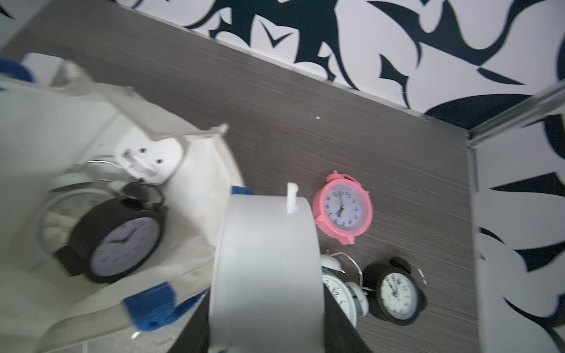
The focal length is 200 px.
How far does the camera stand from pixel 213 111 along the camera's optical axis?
1.488ft

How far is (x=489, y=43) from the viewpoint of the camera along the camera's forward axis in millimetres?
381

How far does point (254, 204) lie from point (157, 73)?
0.52 meters

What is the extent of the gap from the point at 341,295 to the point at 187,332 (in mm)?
299

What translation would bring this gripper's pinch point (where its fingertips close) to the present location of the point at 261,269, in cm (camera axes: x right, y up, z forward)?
(-0.5, 1.8, -2.1)

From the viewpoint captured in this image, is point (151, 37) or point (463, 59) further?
point (151, 37)

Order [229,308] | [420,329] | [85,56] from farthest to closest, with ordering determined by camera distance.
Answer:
[85,56] > [420,329] > [229,308]

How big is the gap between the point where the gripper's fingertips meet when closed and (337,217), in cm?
29.4

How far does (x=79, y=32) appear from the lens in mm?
486

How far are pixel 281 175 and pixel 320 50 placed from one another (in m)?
0.31

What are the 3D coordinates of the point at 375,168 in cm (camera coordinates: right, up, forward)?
(23.2, 2.0, 44.8)

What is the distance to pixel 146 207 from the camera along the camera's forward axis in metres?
0.25

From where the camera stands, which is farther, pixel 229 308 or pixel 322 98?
pixel 322 98

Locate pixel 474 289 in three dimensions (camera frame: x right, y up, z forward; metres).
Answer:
(0.395, -0.205, 0.388)

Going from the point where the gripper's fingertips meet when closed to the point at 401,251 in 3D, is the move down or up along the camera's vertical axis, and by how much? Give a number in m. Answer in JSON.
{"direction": "down", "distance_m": 0.087}

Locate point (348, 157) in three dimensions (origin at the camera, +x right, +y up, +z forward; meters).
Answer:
(0.171, 0.044, 0.451)

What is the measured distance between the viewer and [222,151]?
0.20 m

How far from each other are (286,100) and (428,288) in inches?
18.61

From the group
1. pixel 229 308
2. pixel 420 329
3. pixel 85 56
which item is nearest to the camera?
pixel 229 308

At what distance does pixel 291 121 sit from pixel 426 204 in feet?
1.14

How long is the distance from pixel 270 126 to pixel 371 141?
242mm

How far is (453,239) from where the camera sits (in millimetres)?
415

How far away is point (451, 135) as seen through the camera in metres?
0.50

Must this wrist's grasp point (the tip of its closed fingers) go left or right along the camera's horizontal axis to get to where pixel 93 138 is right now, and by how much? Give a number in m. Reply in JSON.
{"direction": "left", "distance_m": 0.211}

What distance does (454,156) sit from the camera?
482mm

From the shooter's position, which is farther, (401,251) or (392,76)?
(392,76)

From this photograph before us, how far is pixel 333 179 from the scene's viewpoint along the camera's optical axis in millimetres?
404
